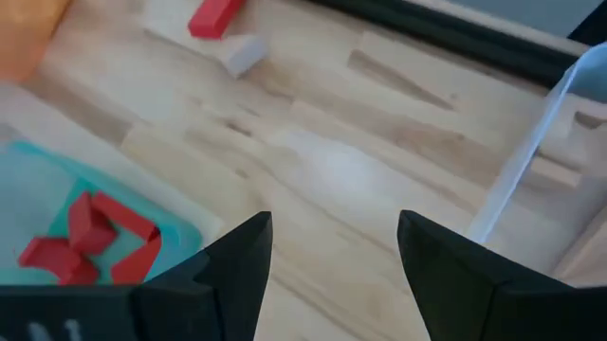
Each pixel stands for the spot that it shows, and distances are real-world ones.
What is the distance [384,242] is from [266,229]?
17.6 centimetres

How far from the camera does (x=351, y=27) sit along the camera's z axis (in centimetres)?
29.1

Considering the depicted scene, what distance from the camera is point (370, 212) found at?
25.4cm

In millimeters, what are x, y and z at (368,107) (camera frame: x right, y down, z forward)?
(53, -57, 272)

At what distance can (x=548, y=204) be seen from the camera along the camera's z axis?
0.744 feet

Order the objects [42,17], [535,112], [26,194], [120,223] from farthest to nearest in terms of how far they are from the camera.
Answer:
1. [42,17]
2. [26,194]
3. [120,223]
4. [535,112]

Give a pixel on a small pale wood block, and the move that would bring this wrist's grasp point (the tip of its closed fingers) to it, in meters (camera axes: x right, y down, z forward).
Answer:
(245, 53), offset (-0.071, -0.130, 0.177)

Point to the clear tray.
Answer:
(560, 114)

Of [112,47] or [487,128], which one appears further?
[112,47]

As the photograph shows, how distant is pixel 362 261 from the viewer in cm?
24.8

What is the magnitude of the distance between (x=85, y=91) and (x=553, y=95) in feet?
1.465

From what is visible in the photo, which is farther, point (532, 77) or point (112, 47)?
point (112, 47)

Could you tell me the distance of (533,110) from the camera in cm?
24.3

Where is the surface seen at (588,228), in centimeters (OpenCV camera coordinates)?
(20.0, 4.1, 21.7)

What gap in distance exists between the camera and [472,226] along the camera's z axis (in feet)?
0.772

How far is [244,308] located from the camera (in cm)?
7.5

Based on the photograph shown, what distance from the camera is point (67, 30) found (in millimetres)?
369

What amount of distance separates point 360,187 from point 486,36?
0.162 meters

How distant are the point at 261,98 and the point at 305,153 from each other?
7.3 cm
